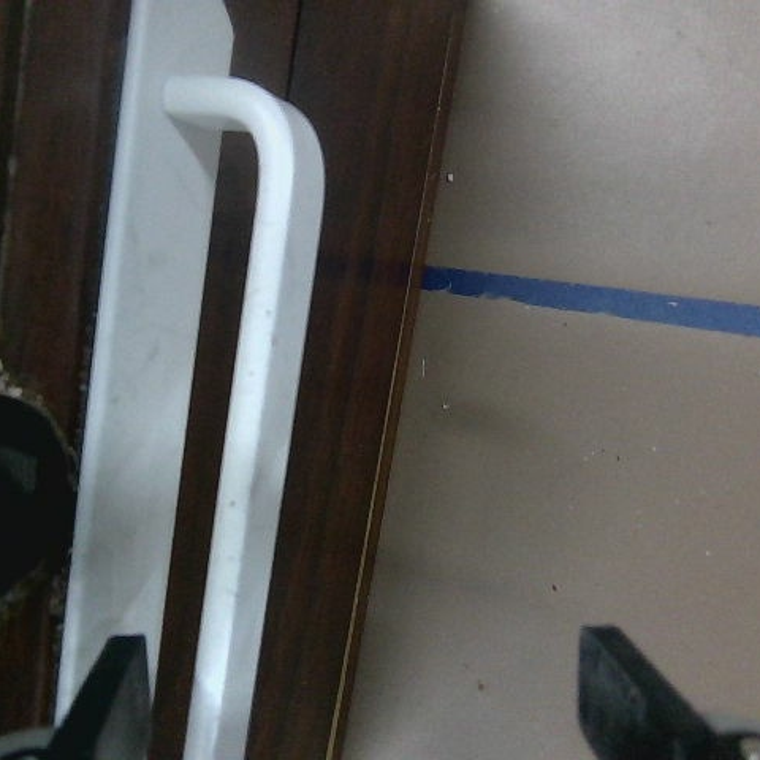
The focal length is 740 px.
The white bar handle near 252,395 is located 6.4 centimetres from the end effector's fingertips.
